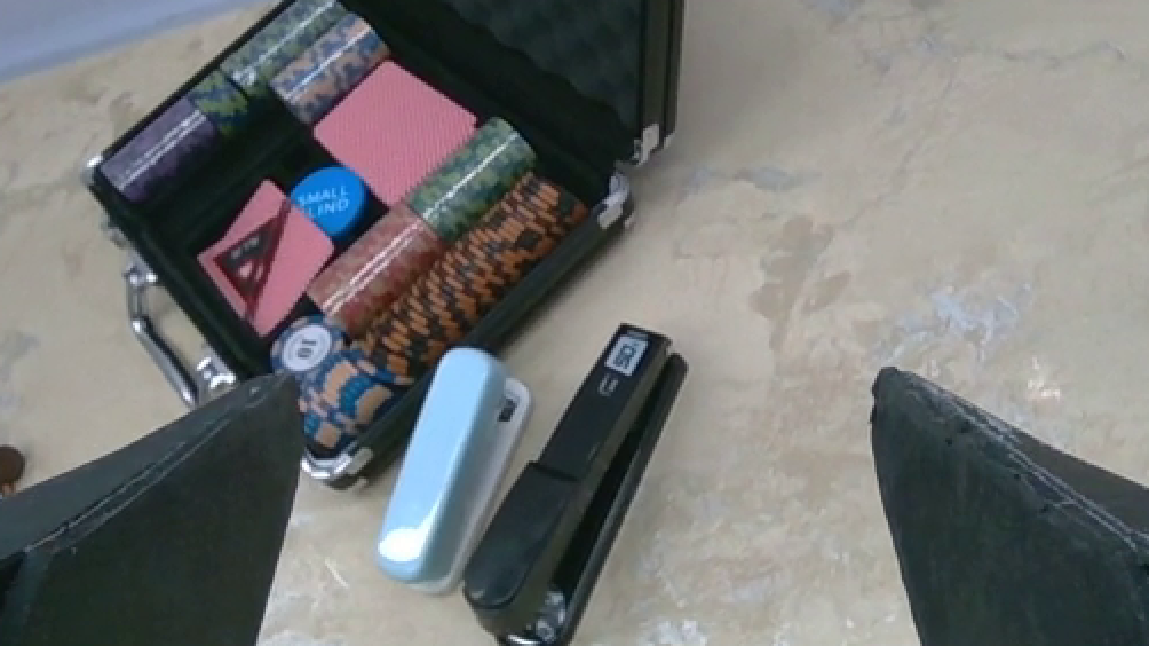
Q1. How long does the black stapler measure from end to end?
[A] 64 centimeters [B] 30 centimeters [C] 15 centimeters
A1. C

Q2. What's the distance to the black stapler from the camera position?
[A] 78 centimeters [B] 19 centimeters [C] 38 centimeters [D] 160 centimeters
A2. C

